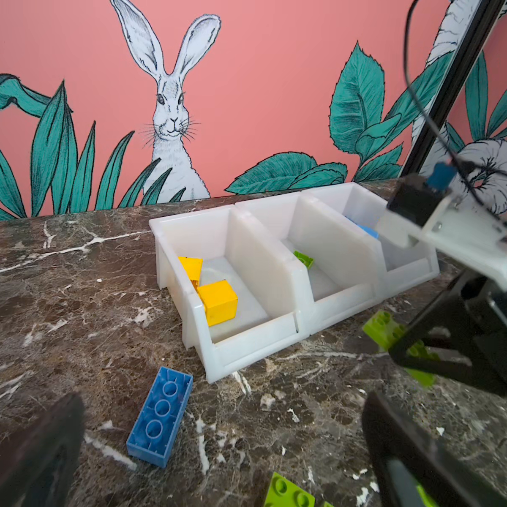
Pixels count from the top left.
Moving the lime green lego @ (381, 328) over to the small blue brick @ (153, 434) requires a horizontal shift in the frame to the left.
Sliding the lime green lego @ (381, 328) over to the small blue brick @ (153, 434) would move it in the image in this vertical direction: down.
